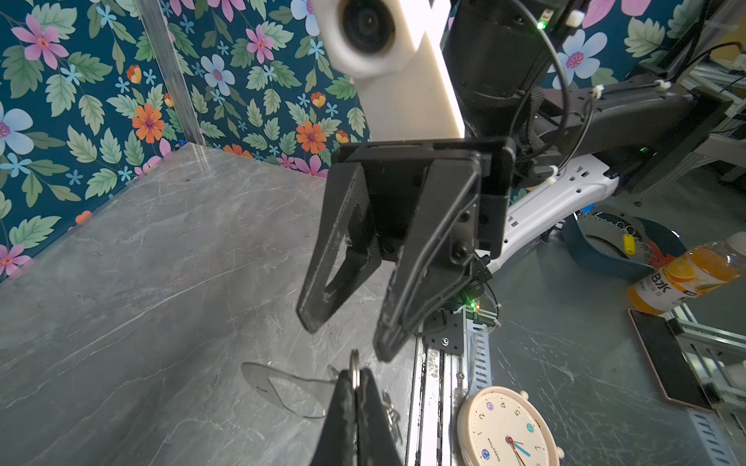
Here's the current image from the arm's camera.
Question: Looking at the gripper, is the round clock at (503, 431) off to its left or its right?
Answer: right

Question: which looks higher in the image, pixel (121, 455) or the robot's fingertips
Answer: the robot's fingertips

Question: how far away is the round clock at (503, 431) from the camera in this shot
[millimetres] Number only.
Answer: 369

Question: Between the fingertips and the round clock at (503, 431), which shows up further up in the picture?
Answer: the fingertips

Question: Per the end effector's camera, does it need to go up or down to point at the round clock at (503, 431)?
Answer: down

